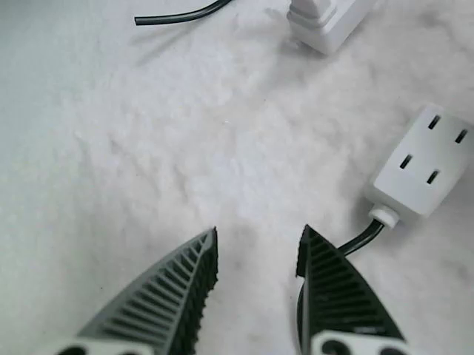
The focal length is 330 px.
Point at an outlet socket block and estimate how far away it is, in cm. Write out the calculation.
Pixel: (421, 164)
Endpoints: (392, 209), (458, 119)
Size in the image = √((458 - 392)² + (209 - 119)²) = 112 px
True size ≈ 4.6 cm
Distance = focal length · true size / size in the image = 330 · 4.6 / 112 = 13.6 cm
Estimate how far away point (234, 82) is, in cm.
19.5
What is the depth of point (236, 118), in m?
0.188
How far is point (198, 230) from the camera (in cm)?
17.6
